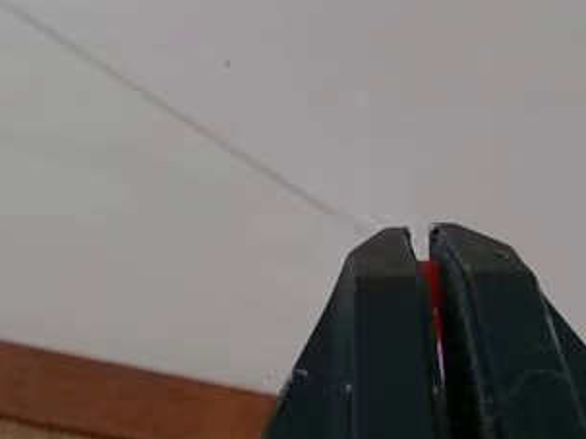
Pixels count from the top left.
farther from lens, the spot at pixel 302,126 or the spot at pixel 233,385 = The spot at pixel 302,126.
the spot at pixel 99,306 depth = 7.8in.
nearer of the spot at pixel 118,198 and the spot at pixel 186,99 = The spot at pixel 118,198.
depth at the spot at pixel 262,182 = 9.4in.
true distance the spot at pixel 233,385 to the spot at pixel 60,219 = 3.1in.
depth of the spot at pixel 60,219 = 8.5in.
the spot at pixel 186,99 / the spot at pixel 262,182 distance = 1.9in.
